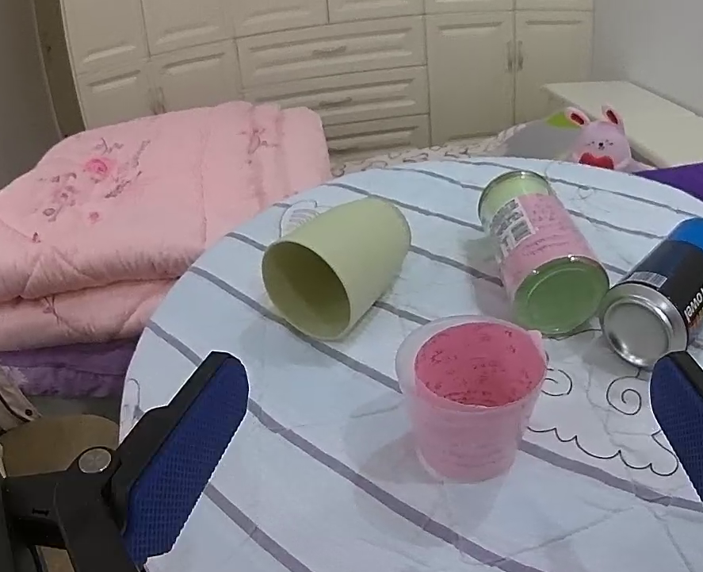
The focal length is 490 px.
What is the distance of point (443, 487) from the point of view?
0.235 meters

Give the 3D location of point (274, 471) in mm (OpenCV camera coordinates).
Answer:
(-45, 103, 256)

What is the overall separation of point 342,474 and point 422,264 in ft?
0.654

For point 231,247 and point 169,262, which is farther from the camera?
point 169,262

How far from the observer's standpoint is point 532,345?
0.722 ft

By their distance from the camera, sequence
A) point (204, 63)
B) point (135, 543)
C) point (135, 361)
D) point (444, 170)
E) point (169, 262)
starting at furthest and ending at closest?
point (204, 63)
point (169, 262)
point (444, 170)
point (135, 361)
point (135, 543)

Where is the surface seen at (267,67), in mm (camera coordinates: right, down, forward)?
(-374, -873, 1854)

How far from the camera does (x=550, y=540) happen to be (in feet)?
0.647

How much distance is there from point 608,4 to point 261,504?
2.175m

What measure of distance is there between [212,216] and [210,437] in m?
0.869

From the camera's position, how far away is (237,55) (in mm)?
1817

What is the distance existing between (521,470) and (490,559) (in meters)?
0.055

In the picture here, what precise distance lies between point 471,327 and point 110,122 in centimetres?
217.4

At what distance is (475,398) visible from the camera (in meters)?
0.249

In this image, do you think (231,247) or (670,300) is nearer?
(670,300)

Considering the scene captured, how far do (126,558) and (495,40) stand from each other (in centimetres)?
216.4

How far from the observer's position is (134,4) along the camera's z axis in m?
1.647

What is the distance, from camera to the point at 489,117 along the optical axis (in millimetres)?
2031

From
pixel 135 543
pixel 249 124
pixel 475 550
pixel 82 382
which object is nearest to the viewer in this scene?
pixel 135 543

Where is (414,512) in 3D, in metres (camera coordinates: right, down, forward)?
(0.027, 0.114, 0.225)

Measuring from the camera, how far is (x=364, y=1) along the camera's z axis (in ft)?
5.631

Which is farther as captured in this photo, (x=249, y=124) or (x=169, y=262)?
(x=249, y=124)

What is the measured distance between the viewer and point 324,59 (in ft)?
6.071
